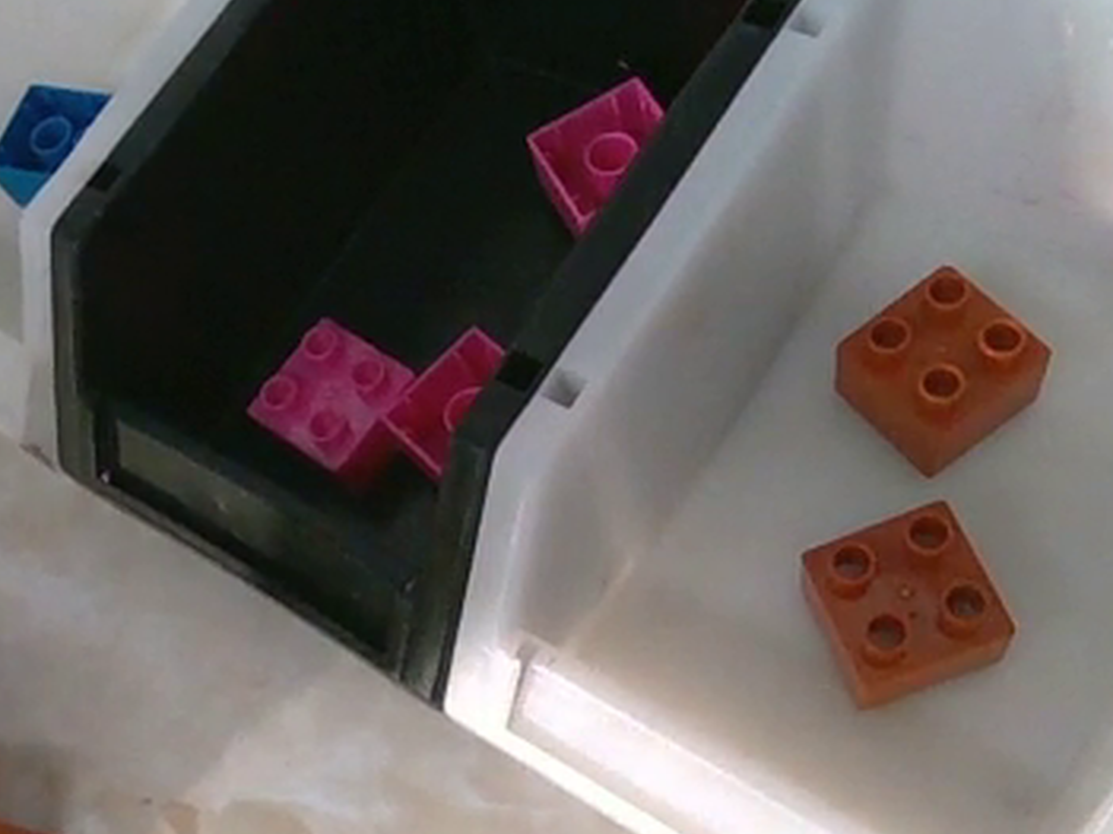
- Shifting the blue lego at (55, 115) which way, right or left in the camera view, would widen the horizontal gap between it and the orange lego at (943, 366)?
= left
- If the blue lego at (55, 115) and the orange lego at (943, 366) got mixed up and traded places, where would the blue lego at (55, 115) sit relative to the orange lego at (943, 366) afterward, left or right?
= right
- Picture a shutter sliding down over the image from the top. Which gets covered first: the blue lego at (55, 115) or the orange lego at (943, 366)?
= the blue lego
